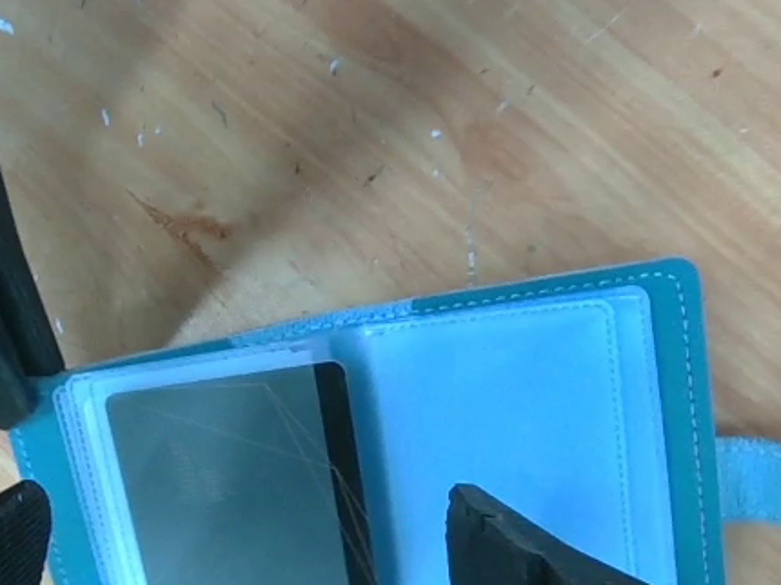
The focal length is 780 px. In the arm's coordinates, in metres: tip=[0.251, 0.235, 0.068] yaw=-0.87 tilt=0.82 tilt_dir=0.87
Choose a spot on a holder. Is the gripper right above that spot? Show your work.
Holder: at (505, 407)
Where the gripper would land: (273, 481)
Gap right in the picture ≈ 0.050 m
Gap up in the picture ≈ 0.016 m
Picture right, in the arm's axes = (cos(yaw), sin(yaw)) = (cos(-0.87), sin(-0.87)) = (0.645, -0.764)
Picture up, in the arm's axes = (-sin(yaw), cos(yaw)) = (0.764, 0.645)
Move = gap right × picture right + gap up × picture up = 0.050 × (0.645, -0.764) + 0.016 × (0.764, 0.645) = (0.044, -0.028) m
Goal = tip + move = (0.251, 0.235) + (0.044, -0.028) = (0.295, 0.207) m
Length of the move = √(0.044² + (-0.028)²) = 0.052 m
Lined up (within 0.02 m)? 0.052 ≥ 0.02, so no
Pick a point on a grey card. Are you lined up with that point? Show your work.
Grey card: at (242, 551)
Where the gripper would land: (273, 481)
Gap right in the picture ≈ -0.008 m
Gap up in the picture ≈ -0.017 m
Picture right, in the arm's axes = (cos(yaw), sin(yaw)) = (cos(-0.87), sin(-0.87)) = (0.645, -0.764)
Picture up, in the arm's axes = (-sin(yaw), cos(yaw)) = (0.764, 0.645)
Move = gap right × picture right + gap up × picture up = -0.008 × (0.645, -0.764) + (-0.017) × (0.764, 0.645) = (-0.018, -0.005) m
Goal = tip + move = (0.251, 0.235) + (-0.018, -0.005) = (0.233, 0.230) m
Length of the move = √((-0.018)² + (-0.005)²) = 0.019 m
Lined up (within 0.02 m)? 0.019 < 0.02, so yes
